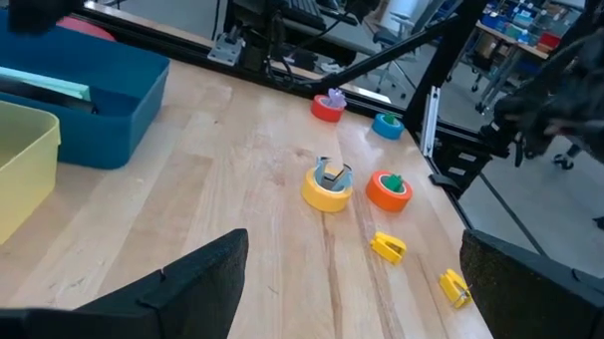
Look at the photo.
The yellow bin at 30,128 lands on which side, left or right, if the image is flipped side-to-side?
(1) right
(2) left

1

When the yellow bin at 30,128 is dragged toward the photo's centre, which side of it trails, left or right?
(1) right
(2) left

2

